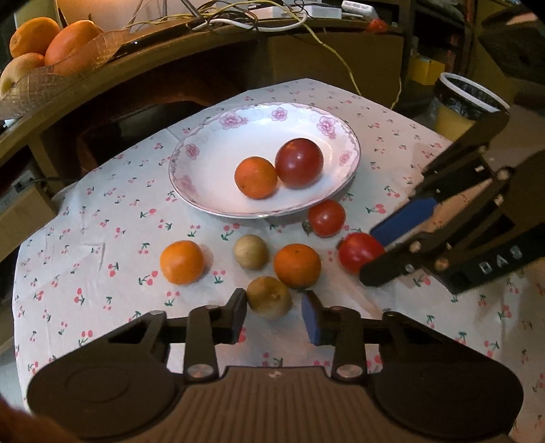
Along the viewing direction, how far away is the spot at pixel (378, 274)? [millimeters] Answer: ~147 millimeters.
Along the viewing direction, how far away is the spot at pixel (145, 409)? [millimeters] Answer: ~39 millimeters.
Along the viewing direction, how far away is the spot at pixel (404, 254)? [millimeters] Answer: ~127 millimeters.
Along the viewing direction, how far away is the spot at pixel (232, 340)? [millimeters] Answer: ~106 millimeters.
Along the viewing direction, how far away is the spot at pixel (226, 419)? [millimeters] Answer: ~41 millimeters.
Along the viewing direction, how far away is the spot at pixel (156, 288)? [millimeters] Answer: ~181 millimeters.
